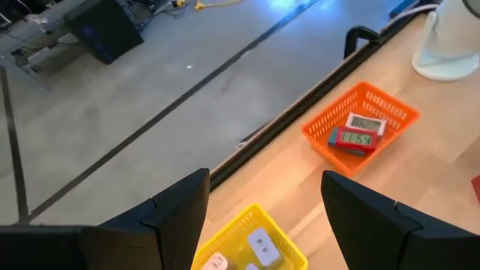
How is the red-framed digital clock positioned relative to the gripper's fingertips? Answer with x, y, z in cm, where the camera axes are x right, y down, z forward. 18.0, -1.3, 29.4
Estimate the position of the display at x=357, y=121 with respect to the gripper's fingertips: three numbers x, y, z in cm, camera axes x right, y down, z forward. 19.9, -4.9, 32.9
